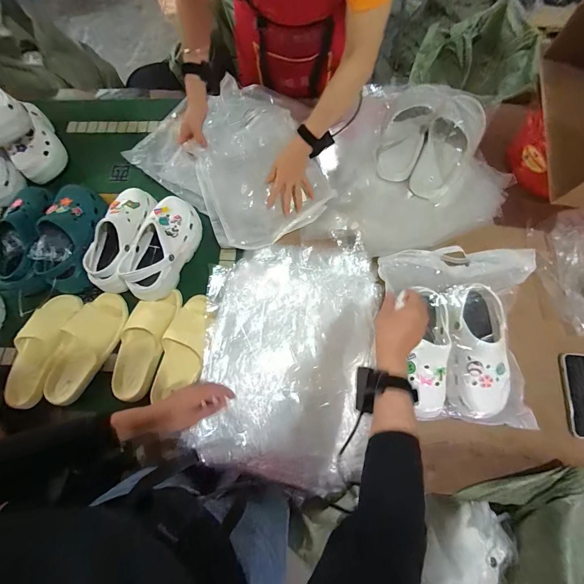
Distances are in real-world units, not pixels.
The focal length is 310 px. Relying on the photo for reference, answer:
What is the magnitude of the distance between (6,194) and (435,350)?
1070 mm

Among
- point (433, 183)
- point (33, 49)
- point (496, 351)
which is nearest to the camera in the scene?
point (496, 351)

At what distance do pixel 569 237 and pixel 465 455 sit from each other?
0.52 m

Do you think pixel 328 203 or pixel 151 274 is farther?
pixel 328 203

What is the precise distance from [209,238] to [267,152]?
26.8 cm

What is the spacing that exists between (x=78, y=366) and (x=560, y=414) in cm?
97.8

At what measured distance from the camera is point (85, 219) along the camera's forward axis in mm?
696

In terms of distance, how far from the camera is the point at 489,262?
0.62 meters

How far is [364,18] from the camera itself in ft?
1.64

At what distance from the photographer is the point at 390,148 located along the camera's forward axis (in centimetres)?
73.5

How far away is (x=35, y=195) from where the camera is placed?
702 mm

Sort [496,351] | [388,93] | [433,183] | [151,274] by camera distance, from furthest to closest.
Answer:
[388,93] → [433,183] → [151,274] → [496,351]

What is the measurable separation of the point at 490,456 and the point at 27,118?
4.141ft

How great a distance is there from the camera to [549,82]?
0.68 m

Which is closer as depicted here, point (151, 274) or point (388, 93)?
point (151, 274)

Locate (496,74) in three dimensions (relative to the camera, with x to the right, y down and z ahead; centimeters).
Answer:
(66.5, -70.5, 99.3)

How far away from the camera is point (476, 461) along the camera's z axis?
1.939 ft

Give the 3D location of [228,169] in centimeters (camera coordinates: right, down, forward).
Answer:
(-16.2, -31.3, 78.1)

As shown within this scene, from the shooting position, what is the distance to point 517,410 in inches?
22.48

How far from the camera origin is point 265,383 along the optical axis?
61.4 centimetres

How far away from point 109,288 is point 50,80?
0.72 meters

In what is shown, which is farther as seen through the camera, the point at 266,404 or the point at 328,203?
the point at 328,203

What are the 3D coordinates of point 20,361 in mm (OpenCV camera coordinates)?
(-567, 145, 639)
